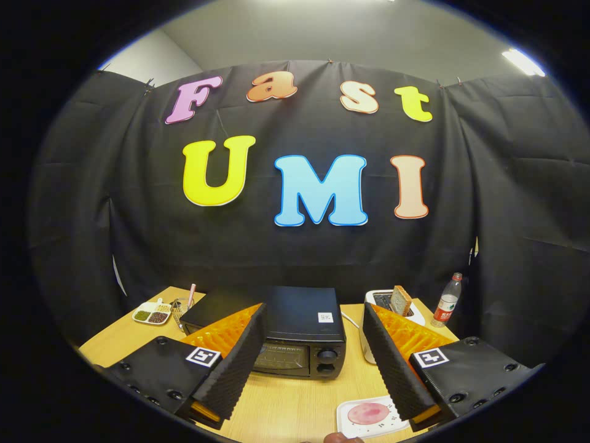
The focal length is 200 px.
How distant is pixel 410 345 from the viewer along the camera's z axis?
0.232 feet

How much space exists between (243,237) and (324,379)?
619 millimetres

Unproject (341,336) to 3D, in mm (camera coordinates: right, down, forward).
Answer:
(75, 233, 294)

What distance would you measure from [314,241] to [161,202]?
27.90 inches

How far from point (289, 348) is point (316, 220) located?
1.765 feet

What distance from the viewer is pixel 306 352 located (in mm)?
295

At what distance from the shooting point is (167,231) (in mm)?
767

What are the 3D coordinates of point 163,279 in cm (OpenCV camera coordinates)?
(-64.7, 30.5, 78.6)

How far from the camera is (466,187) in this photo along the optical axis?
0.658 metres

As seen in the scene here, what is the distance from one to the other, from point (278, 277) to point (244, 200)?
368mm

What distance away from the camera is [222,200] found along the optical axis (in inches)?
29.67

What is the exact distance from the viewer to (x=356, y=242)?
0.758 meters

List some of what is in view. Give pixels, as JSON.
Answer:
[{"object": "wooden table", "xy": [292, 406]}]

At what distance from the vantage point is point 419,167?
0.721m

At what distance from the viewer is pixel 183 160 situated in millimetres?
752
